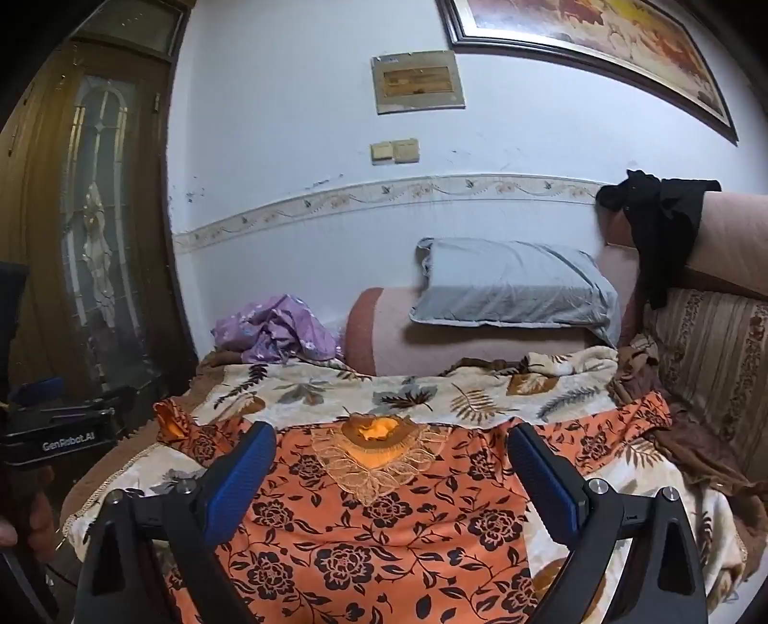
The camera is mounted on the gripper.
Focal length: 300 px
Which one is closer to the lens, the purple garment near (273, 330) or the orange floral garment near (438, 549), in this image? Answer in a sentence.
Of the purple garment near (273, 330) and the orange floral garment near (438, 549), the one in front from the camera's view is the orange floral garment.
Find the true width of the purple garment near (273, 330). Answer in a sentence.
The width across the purple garment near (273, 330) works out to 0.192 m.
